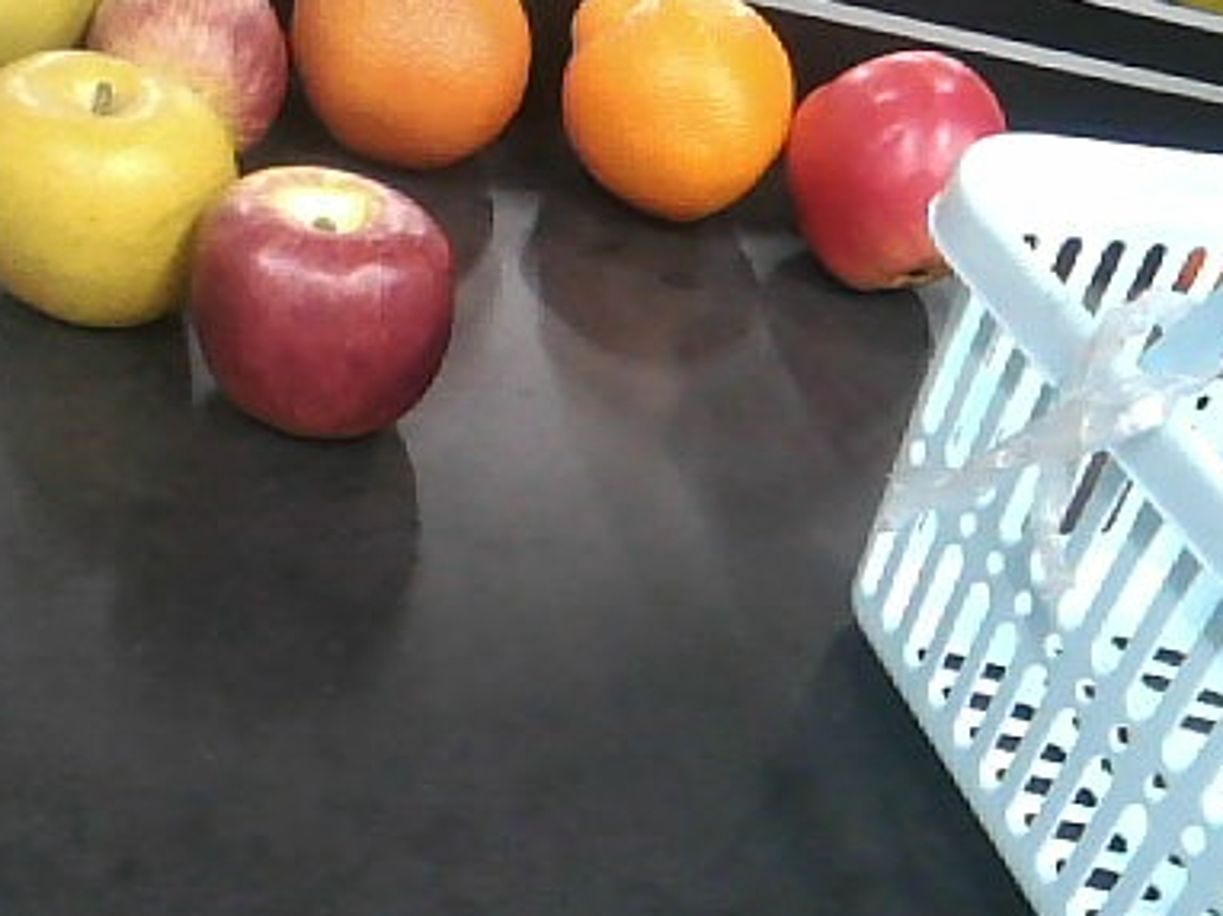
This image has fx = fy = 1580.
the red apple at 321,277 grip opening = 7.7 centimetres.
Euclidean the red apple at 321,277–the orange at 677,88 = 22.8 centimetres.
